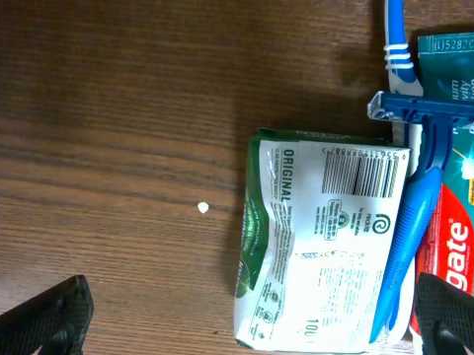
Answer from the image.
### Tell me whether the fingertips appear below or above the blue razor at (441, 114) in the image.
below

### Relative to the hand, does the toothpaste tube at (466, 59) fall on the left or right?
right

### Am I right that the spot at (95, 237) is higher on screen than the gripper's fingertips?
yes

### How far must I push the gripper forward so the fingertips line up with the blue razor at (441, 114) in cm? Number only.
3.6

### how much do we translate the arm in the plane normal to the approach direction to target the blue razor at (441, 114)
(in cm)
6.7 to the right / 4.5 up

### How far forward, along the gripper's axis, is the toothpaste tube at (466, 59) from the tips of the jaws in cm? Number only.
5.5

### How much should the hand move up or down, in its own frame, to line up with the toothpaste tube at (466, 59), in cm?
6.2 up

